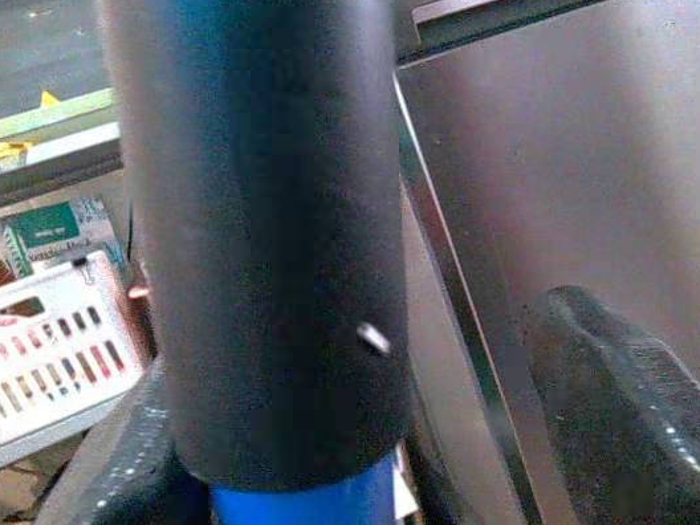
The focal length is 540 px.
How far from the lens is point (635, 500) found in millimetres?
62

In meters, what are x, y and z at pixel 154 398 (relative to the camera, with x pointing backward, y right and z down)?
(-0.069, -0.025, 0.018)

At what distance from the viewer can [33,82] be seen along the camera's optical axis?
75.5cm

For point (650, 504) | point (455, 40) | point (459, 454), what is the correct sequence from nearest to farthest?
point (650, 504) → point (455, 40) → point (459, 454)

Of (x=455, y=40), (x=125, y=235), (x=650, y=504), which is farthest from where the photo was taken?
(x=125, y=235)

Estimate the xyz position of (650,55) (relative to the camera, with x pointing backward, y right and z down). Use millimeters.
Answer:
(-726, 408, -282)

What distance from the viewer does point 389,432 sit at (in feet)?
0.20

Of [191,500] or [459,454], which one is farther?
[459,454]

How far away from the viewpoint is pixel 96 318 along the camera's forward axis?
744mm

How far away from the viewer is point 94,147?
2.514 ft

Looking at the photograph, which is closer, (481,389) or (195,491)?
(195,491)

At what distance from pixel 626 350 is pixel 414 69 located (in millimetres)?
589

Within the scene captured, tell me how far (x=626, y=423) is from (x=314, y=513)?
39 mm

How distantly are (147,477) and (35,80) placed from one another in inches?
33.83

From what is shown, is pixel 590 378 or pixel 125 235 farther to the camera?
pixel 125 235

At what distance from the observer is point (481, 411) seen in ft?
2.32

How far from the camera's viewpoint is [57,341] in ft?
2.40

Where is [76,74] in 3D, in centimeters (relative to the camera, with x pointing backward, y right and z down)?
(-77.1, -39.1, -26.7)

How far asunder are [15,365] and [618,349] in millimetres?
824

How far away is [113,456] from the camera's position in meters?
0.06

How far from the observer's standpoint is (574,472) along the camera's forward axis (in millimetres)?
76

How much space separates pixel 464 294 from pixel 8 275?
26.05 inches
